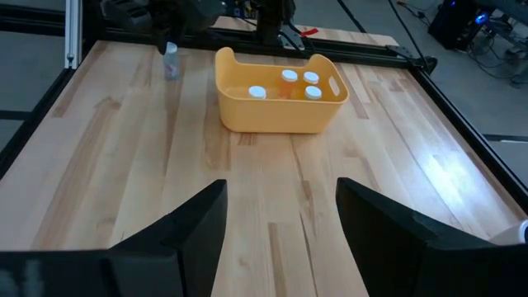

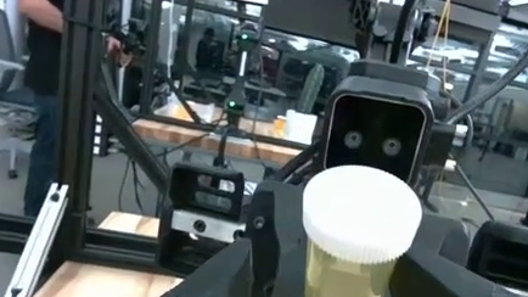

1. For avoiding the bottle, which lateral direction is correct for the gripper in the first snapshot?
Right
